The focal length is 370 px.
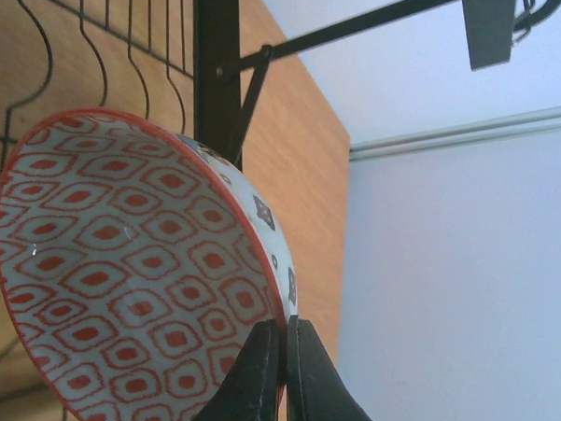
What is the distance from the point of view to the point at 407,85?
1.911 ft

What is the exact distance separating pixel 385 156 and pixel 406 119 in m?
0.09

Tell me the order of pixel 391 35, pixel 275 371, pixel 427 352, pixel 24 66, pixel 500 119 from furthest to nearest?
1. pixel 500 119
2. pixel 427 352
3. pixel 391 35
4. pixel 24 66
5. pixel 275 371

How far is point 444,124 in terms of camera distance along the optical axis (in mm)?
667

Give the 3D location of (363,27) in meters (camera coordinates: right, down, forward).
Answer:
(0.054, -0.118, 0.236)

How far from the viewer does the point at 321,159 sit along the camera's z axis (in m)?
0.60

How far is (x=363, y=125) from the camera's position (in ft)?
2.29

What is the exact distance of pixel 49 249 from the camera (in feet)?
0.43

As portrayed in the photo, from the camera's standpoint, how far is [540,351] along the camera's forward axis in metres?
0.51

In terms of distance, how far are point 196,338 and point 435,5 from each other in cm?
22.3

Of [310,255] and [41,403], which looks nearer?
[41,403]

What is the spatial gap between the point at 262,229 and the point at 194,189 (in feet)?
0.15

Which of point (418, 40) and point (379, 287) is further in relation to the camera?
point (379, 287)

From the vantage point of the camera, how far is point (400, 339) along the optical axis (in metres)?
0.60

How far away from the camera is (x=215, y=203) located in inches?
4.95

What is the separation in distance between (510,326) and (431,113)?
14.32 inches

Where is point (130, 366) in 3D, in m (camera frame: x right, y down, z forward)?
(-0.055, 0.057, 0.134)

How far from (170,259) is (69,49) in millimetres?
163

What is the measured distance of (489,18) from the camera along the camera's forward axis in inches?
5.96

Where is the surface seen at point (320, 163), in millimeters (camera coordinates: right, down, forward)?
(65, -75, 594)

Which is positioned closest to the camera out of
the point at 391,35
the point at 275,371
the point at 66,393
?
the point at 275,371
